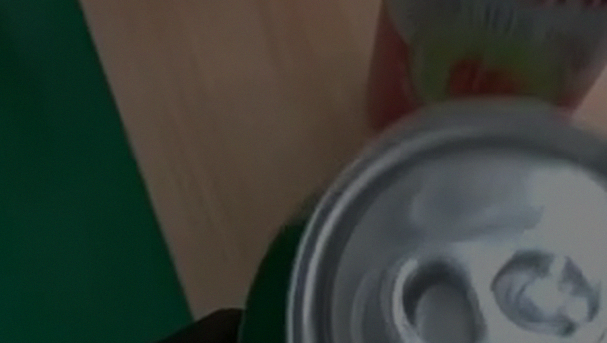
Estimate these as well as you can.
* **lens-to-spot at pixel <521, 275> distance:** 74 mm.
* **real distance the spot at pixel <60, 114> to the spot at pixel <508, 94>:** 182 mm.
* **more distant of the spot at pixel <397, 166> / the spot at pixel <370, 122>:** The spot at pixel <370, 122>.
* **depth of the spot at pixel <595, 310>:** 71 mm.
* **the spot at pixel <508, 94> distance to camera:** 164 mm.
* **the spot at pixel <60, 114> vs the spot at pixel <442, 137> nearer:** The spot at pixel <442, 137>.
